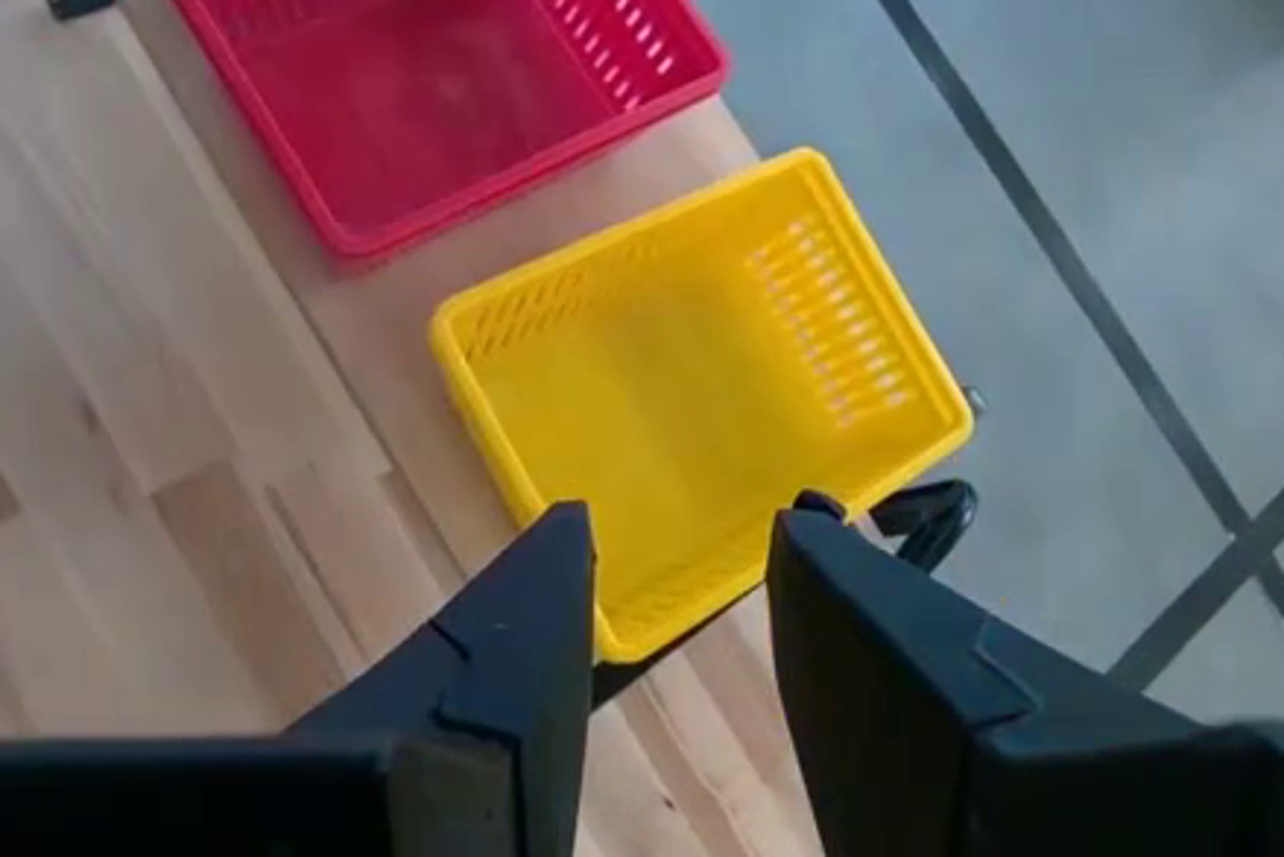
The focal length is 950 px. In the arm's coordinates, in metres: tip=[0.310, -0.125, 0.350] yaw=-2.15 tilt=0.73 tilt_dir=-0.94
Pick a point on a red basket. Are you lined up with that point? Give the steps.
Red basket: pixel (451, 33)
Going straight down, the gripper lands at: (381, 647)
Gap right in the image ≈ -0.006 m (measured in the arm's xy plane; from this camera angle, the point appears right of the landing spot)
Gap up in the image ≈ 0.219 m
Image right, in the arm's axes = (cos(yaw), sin(yaw)) = (cos(-2.15), sin(-2.15)) = (-0.547, -0.837)
Image up, in the arm's axes = (-sin(yaw), cos(yaw)) = (0.837, -0.547)
Move = gap right × image right + gap up × image up = -0.006 × (-0.547, -0.837) + 0.219 × (0.837, -0.547) = (0.187, -0.115) m
New position = tip + move = (0.310, -0.125) + (0.187, -0.115) = (0.497, -0.240) m
Distance to move = √(0.187² + (-0.115)²) = 0.220 m
Lined up (within 0.02 m)? 0.220 ≥ 0.02, so no
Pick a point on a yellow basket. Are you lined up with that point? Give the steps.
Yellow basket: pixel (691, 370)
Going straight down, the gripper lands at: (381, 647)
Gap right in the image ≈ 0.092 m
Gap up in the image ≈ 0.096 m
Image right, in the arm's axes = (cos(yaw), sin(yaw)) = (cos(-2.15), sin(-2.15)) = (-0.547, -0.837)
Image up, in the arm's axes = (-sin(yaw), cos(yaw)) = (0.837, -0.547)
Move = gap right × image right + gap up × image up = 0.092 × (-0.547, -0.837) + 0.096 × (0.837, -0.547) = (0.030, -0.130) m
New position = tip + move = (0.310, -0.125) + (0.030, -0.130) = (0.340, -0.255) m
Distance to move = √(0.030² + (-0.130)²) = 0.133 m
Lined up (within 0.02 m)? 0.133 ≥ 0.02, so no
